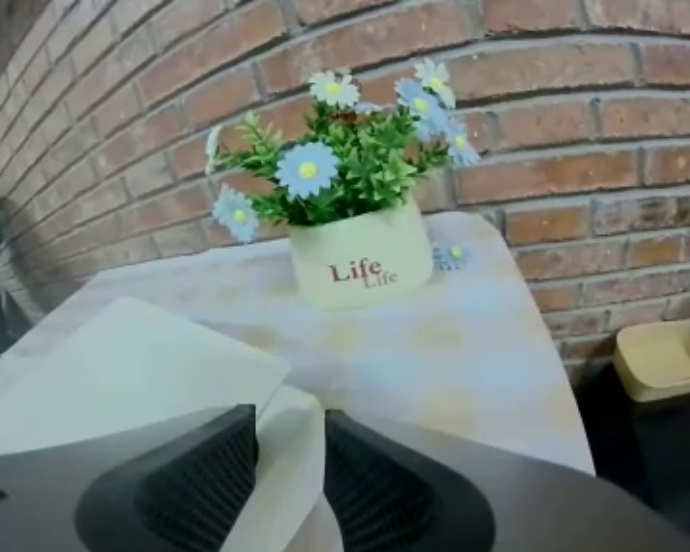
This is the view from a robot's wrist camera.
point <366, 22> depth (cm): 24.3
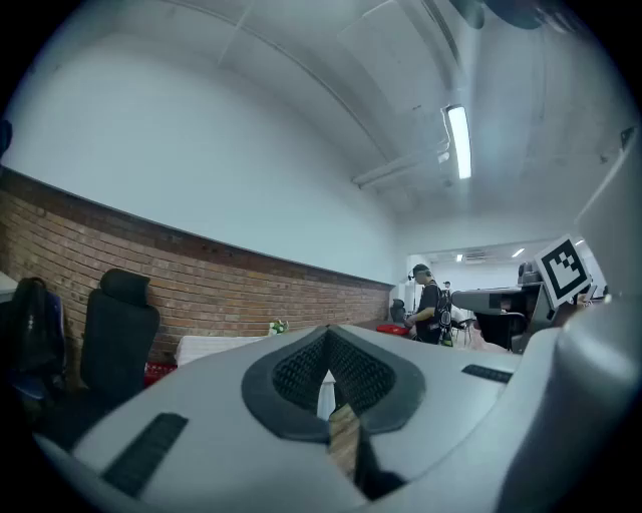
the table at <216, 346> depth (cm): 76.6
